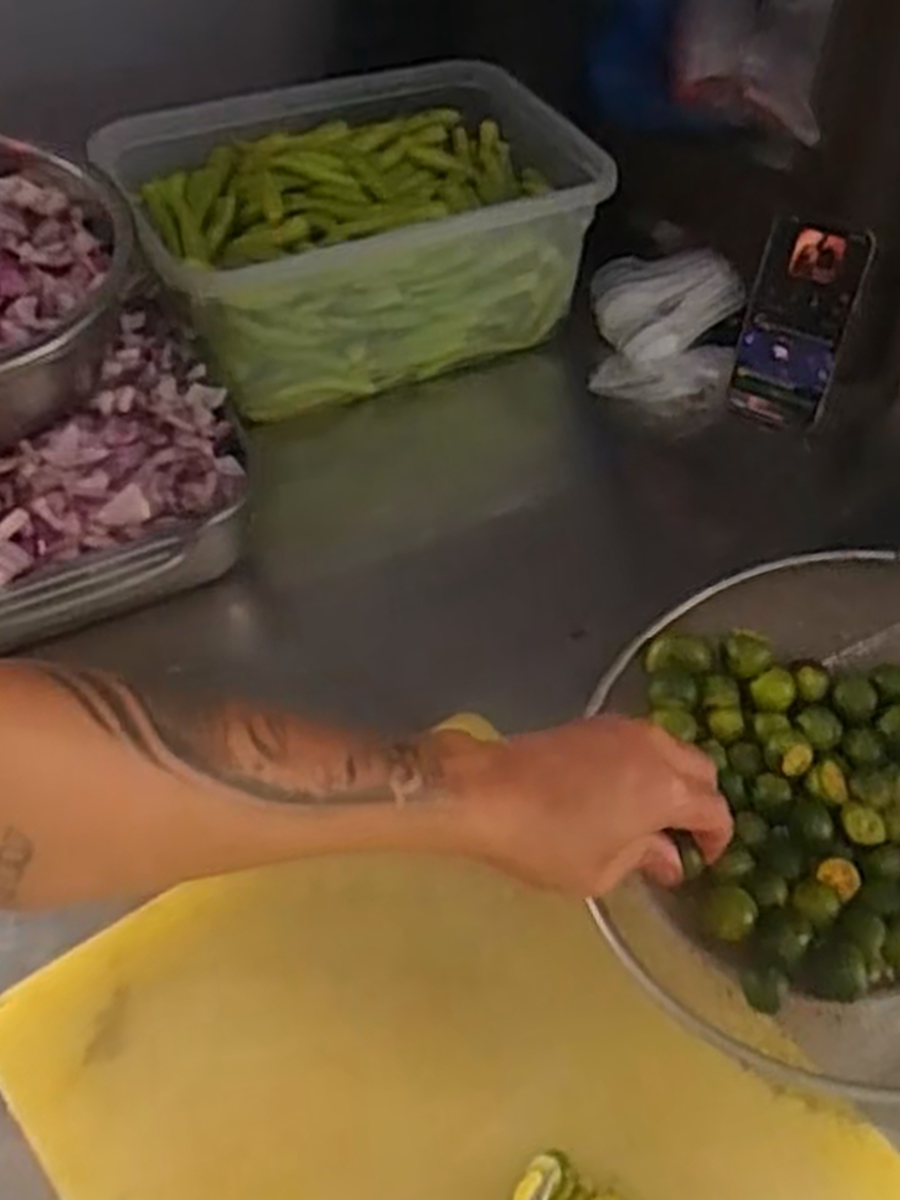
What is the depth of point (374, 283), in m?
0.862
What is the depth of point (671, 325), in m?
0.941
